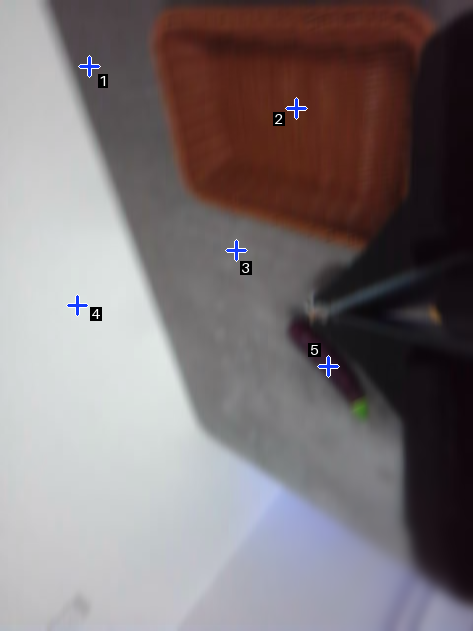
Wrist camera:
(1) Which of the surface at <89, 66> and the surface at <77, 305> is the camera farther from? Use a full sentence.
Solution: Given the surface at <89, 66> and the surface at <77, 305>, the farther one from the lens is the surface at <77, 305>.
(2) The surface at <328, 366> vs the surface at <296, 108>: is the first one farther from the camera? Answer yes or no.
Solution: yes
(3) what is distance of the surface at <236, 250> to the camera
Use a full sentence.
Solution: The depth of the surface at <236, 250> is 62.7 cm.
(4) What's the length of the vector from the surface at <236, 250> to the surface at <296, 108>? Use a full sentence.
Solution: The distance separating the surface at <236, 250> and the surface at <296, 108> is roughly 23.3 cm.
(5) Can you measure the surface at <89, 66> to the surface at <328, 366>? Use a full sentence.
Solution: distance from the surface at <89, 66> to the surface at <328, 366> is roughly 52.3 cm
